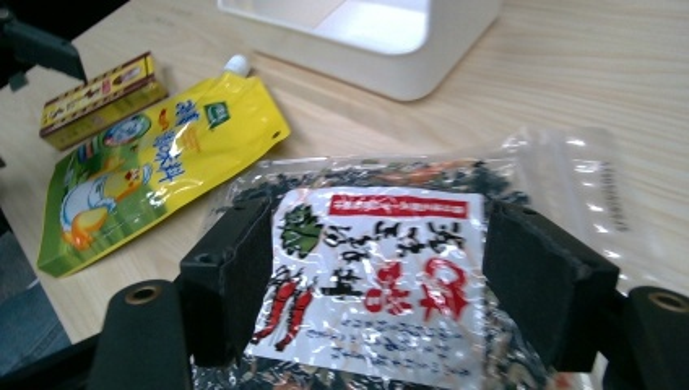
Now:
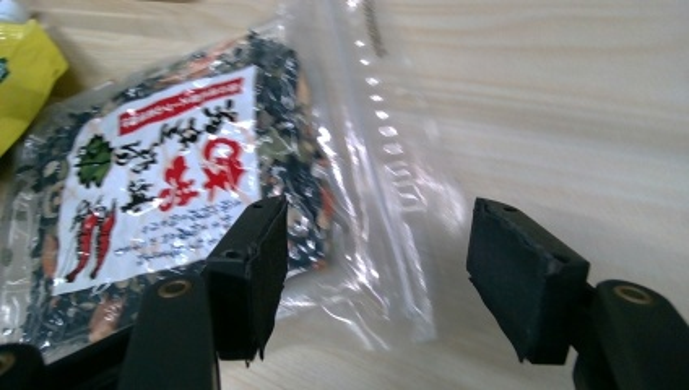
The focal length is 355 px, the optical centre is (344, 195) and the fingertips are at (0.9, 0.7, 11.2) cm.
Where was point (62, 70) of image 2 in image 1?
[285, 135]
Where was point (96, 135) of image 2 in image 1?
[304, 205]
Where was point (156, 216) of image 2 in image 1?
[361, 315]
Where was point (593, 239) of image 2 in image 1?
out of view
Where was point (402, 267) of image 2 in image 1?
out of view
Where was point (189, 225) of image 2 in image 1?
[398, 338]
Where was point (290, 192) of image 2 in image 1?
[518, 346]
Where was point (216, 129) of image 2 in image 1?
[440, 248]
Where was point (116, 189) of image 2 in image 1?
[319, 267]
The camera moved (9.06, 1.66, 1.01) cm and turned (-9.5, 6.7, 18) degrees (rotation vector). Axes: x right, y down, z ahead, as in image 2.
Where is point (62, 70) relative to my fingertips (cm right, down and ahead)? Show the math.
Match in image 1: (285, 135)
Lens distortion: small
With the camera's turn undone = (285, 135) rotated by (9.5, -6.7, -18) degrees = (212, 100)
Parallax in x = 212 - 62 = 150 px
Pixels from centre = 212 - 344 = -132 px
Depth = (focal length * move right - pixels from centre * move ahead) / parallax = (355 * 9.06 - (-132) * 1.01) / 150 = (3216.3 - (-133.32)) / 150 = 3349.62 / 150 = 22.3 cm
Right of the camera ~ -17.9 cm
Down from the camera ~ -7.9 cm
Offset = (right, down, depth) - fingertips = (-17.9, -7.9, 22.3) - (0.9, 0.7, 11.2) = (-18.8, -8.6, 11.1) cm
Between the fingers? no
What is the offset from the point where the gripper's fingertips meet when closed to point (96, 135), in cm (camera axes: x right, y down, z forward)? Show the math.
Match in image 1: (304, 205)
Lens distortion: small
With the camera's turn undone = (304, 205) rotated by (9.5, -6.7, -18) degrees = (257, 165)
Parallax in x = 257 - 96 = 161 px
Pixels from centre = 257 - 344 = -87 px
Depth = (focal length * move right - pixels from centre * move ahead) / parallax = (355 * 9.06 - (-87) * 1.01) / 161 = (3216.3 - (-87.87)) / 161 = 3304.17 / 161 = 20.5 cm
Right of the camera ~ -14.5 cm
Down from the camera ~ -3.5 cm
Offset = (right, down, depth) - fingertips = (-14.5, -3.5, 20.5) - (0.9, 0.7, 11.2) = (-15.4, -4.2, 9.3) cm
Between the fingers? no
